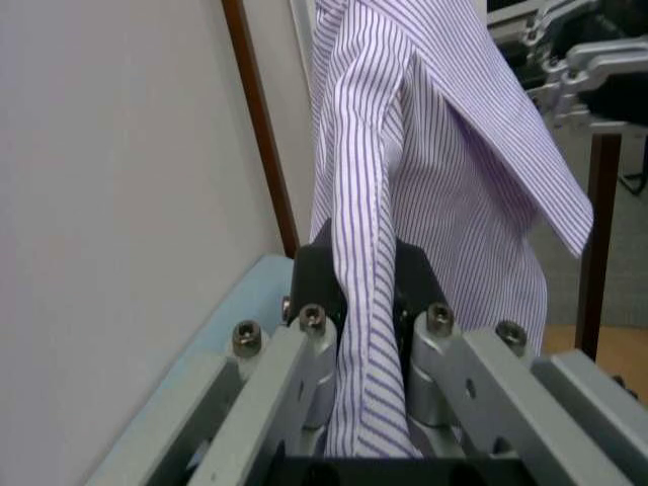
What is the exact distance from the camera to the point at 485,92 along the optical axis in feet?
0.51

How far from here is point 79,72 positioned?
1.523ft

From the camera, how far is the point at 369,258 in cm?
10.7

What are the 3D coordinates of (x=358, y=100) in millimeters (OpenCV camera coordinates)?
(15, -43, 131)

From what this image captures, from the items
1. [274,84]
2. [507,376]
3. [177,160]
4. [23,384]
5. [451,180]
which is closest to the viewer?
[507,376]

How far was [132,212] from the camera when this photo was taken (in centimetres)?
53.7

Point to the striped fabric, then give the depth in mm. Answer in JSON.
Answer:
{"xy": [435, 171], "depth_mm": 160}

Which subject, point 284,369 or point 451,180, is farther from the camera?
point 451,180

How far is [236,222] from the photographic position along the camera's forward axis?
30.63 inches

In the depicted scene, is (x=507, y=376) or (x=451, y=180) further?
(x=451, y=180)

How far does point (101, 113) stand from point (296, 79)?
66.8 cm

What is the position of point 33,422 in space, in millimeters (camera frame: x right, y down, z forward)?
(-365, 168, 415)

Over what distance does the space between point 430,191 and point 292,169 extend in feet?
2.94

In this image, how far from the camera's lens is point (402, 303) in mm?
105

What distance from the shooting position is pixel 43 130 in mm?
424

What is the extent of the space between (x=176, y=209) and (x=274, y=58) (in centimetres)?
50.7

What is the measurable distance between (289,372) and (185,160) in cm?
63.8

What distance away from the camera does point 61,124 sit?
1.452ft
